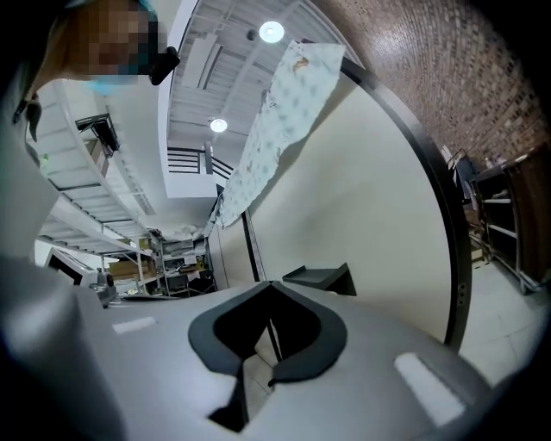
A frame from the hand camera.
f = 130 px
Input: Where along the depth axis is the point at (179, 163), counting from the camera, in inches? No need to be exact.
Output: It's about 100 inches away.
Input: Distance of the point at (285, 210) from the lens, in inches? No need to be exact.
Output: 20 inches or so.
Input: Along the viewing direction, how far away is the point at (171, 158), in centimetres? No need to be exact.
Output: It's 243 centimetres away.
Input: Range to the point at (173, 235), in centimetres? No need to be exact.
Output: Somewhere near 266 centimetres.
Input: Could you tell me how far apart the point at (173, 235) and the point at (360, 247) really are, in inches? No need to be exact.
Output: They're about 141 inches apart.
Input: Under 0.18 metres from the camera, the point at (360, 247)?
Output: no
